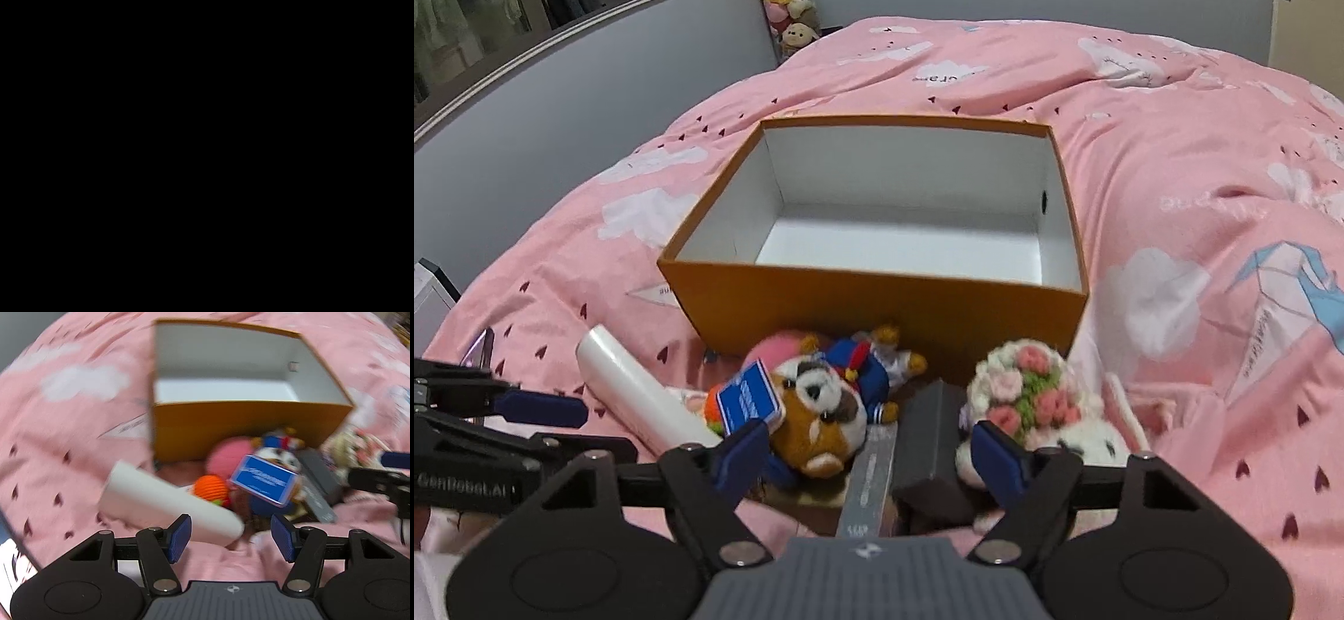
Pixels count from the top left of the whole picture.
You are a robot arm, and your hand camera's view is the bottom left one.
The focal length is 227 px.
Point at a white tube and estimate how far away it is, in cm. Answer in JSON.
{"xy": [167, 505], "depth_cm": 21.4}
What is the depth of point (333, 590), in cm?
5.4
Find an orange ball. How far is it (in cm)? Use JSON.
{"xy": [212, 487], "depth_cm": 26.8}
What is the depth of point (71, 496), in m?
0.189
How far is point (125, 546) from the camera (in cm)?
8.4
